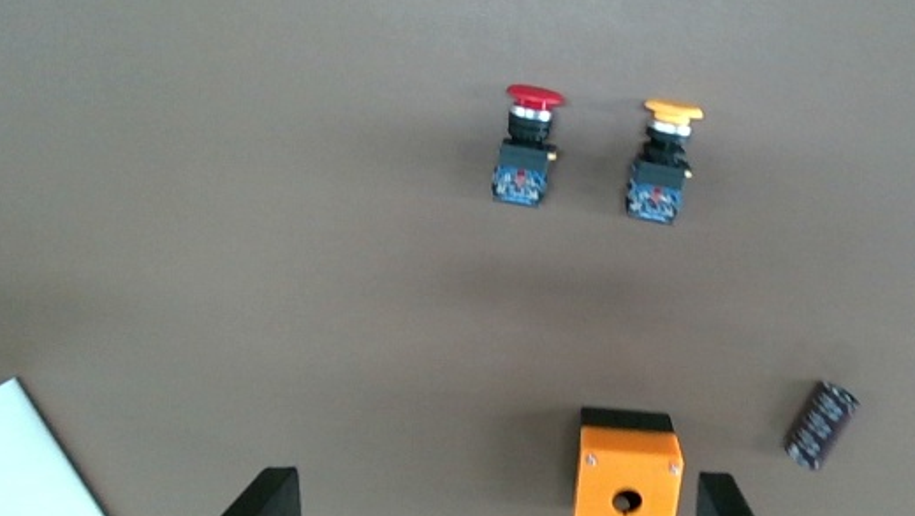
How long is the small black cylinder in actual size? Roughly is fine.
Looks like 68 mm.
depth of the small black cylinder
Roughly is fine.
Roughly 509 mm.
